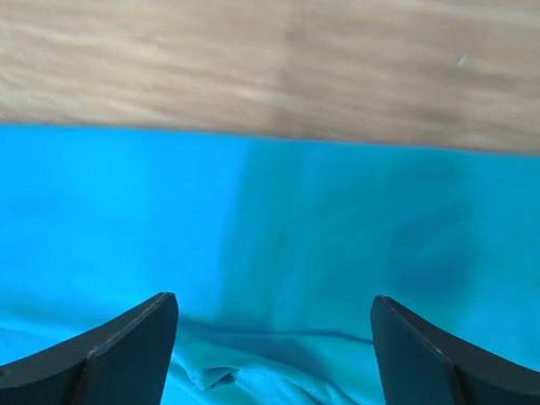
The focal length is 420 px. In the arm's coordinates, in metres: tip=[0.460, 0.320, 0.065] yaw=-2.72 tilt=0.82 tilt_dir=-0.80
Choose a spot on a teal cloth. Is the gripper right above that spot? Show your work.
Teal cloth: pixel (275, 238)
Spot straight below the gripper: (301, 286)
Error right in the image ≈ -0.013 m
Error up in the image ≈ 0.021 m
Image right, in the arm's axes = (cos(yaw), sin(yaw)) = (cos(-2.72), sin(-2.72)) = (-0.912, -0.409)
Image up, in the arm's axes = (-sin(yaw), cos(yaw)) = (0.409, -0.912)
Move = error right * image right + error up * image up = -0.013 * (-0.912, -0.409) + 0.021 * (0.409, -0.912) = (0.020, -0.014) m
Target = tip + move = (0.460, 0.320) + (0.020, -0.014) = (0.480, 0.306) m
Length of the move = sqrt(0.020^2 + (-0.014)^2) = 0.024 m
Lined up (within 0.02 m)? 0.024 >= 0.02, so no
